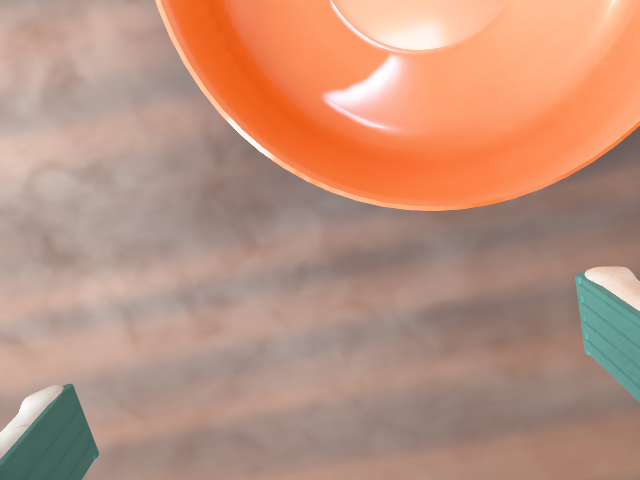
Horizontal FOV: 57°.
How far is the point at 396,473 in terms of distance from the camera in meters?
0.291

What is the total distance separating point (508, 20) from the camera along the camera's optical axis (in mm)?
227

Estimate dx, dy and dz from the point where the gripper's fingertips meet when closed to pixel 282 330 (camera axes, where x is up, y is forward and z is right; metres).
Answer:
(-0.006, 0.102, -0.019)

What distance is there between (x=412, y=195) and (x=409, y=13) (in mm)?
76

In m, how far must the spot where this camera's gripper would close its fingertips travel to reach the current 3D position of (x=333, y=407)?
0.121

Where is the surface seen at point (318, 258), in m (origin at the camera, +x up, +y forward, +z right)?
(-0.008, 0.262, -0.001)

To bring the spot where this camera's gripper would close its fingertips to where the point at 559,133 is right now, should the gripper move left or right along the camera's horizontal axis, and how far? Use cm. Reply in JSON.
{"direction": "right", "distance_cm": 8.5}

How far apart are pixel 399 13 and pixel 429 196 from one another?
0.251 ft

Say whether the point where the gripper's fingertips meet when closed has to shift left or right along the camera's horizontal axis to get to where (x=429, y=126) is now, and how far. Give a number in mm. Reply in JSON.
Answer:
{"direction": "right", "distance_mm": 41}

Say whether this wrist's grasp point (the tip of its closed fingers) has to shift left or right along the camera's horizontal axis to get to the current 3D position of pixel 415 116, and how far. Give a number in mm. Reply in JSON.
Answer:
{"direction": "right", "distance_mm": 36}

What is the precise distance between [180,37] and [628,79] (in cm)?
15.4

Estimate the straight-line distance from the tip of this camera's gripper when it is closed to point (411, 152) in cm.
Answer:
9.7

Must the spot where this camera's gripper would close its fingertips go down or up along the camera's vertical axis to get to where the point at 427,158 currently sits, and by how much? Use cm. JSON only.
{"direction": "up", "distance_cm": 6.7}

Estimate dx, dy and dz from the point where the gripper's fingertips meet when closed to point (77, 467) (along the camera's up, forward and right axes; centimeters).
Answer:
(-2.6, -0.7, -6.9)

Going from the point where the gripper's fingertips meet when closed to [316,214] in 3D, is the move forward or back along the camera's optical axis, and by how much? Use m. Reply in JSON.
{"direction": "forward", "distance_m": 0.087}

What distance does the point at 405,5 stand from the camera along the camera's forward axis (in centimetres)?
22.7

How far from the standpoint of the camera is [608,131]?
200mm

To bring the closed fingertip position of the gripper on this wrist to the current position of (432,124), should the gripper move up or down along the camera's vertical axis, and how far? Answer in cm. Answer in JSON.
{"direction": "up", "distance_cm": 8.2}

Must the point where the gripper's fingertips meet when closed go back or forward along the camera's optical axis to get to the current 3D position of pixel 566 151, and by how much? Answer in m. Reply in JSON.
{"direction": "forward", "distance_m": 0.036}

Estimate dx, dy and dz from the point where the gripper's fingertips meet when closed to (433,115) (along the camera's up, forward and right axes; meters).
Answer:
(0.085, 0.061, 0.043)
